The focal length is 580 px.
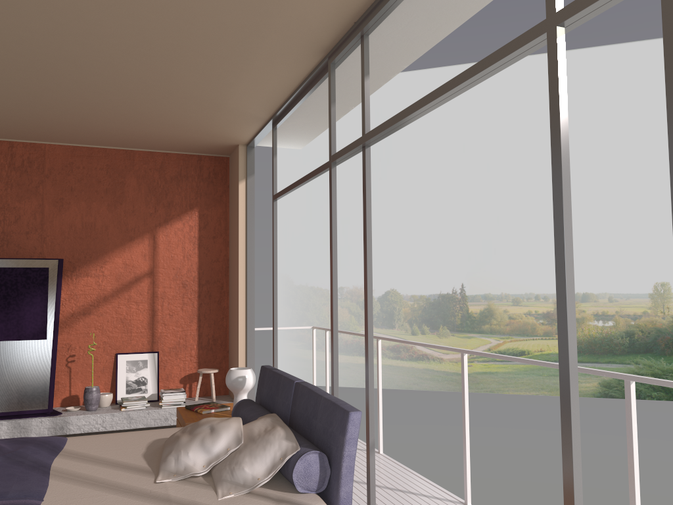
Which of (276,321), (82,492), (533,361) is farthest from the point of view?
(276,321)

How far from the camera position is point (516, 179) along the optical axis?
72.0ft

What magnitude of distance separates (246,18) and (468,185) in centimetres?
1978

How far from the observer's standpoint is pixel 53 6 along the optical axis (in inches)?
134

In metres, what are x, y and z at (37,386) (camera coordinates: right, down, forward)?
(-2.98, 1.33, 5.81)

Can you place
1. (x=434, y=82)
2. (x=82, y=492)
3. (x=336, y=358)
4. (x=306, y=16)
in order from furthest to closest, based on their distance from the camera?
1. (x=434, y=82)
2. (x=336, y=358)
3. (x=306, y=16)
4. (x=82, y=492)

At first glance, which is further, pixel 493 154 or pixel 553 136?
pixel 493 154

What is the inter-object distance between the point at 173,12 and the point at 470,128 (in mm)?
20370

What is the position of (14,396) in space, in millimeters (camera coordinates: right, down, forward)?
(-3167, 1417, 5726)

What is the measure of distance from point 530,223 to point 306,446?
2044 centimetres

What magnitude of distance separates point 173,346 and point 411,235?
56.2ft

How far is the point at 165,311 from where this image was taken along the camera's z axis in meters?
6.75

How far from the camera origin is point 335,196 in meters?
4.05

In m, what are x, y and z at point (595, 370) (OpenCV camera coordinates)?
(1.25, 0.57, 2.81)

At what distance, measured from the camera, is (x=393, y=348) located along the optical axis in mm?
23049

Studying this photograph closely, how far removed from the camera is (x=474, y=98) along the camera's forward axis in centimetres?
2264

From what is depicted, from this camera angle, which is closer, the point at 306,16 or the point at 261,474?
the point at 261,474

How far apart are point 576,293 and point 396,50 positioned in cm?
1907

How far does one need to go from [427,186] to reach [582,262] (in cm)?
637

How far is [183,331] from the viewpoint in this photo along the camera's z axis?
6808 mm

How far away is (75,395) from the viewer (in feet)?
20.8

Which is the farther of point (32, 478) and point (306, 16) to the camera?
point (306, 16)

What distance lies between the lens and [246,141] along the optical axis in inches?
254
